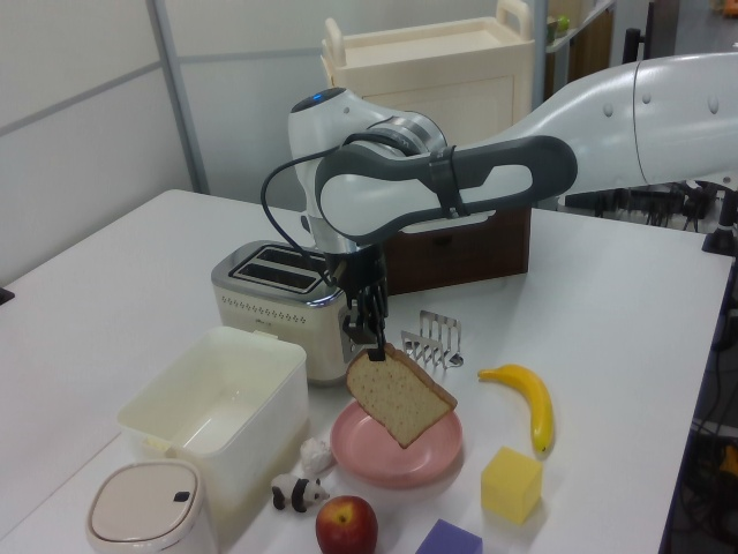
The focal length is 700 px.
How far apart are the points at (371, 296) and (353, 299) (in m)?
0.029
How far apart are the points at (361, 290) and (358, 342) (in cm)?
7.7
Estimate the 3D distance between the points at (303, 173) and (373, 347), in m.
0.261
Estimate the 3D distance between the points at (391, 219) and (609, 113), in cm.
21.7
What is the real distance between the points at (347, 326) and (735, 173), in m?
0.453
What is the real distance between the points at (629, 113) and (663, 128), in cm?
3.1
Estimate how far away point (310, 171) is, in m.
0.787
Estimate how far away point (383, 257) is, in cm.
86.9
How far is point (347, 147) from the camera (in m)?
0.703
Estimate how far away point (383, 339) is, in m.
0.945
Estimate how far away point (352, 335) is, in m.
0.878
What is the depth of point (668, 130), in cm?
57.9
